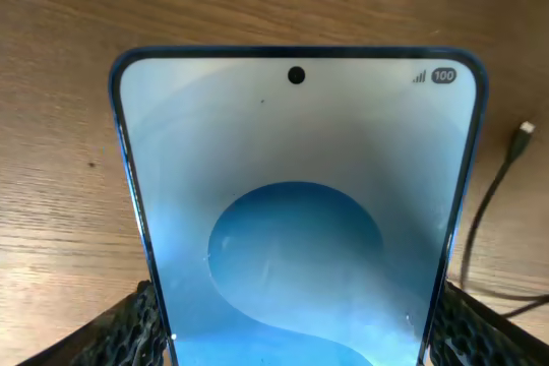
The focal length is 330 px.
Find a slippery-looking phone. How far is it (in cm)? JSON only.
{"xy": [298, 146], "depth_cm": 6.8}
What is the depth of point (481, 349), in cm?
7.0
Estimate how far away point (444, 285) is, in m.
0.088
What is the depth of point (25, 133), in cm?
20.6
